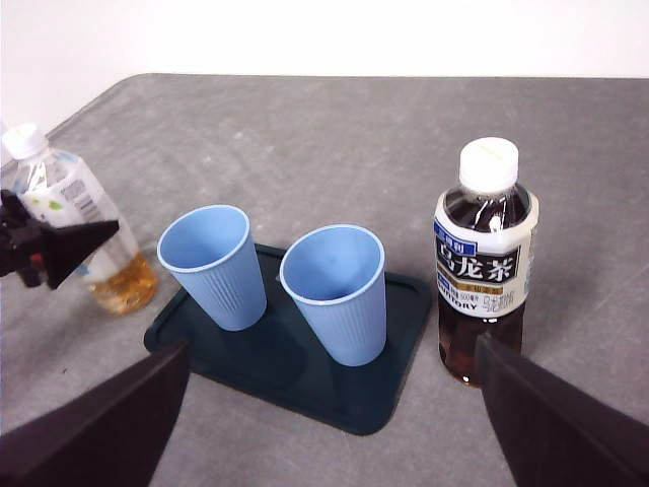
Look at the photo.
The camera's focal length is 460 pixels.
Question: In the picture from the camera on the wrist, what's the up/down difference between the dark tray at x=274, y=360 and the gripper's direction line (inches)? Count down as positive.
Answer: +7.2

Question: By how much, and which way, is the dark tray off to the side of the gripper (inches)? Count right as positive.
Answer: -2.1

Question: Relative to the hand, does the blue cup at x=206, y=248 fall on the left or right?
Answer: left

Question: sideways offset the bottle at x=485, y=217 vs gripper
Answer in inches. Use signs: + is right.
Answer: +3.4

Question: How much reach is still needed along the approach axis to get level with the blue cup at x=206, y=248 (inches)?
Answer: 12.1

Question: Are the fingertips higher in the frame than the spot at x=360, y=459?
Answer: yes

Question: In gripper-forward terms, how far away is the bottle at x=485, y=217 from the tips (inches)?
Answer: 5.6

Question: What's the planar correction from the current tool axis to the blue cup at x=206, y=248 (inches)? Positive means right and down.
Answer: (-4.8, +3.7)

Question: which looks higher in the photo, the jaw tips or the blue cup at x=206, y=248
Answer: the blue cup at x=206, y=248

